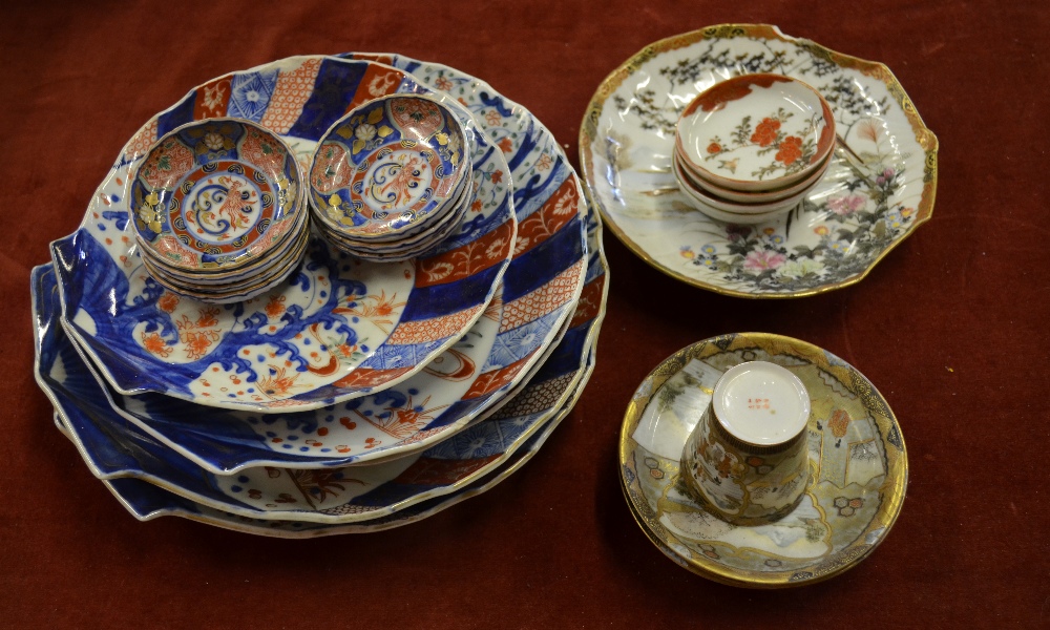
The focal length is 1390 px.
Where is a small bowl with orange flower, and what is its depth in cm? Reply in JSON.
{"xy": [754, 145], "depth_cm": 91.2}
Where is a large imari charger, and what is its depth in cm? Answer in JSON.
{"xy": [386, 416], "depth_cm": 77.3}
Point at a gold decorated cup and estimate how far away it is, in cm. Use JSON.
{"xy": [751, 445], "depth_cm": 71.8}
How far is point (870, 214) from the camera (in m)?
0.890
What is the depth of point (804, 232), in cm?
89.2
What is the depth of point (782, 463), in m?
0.730
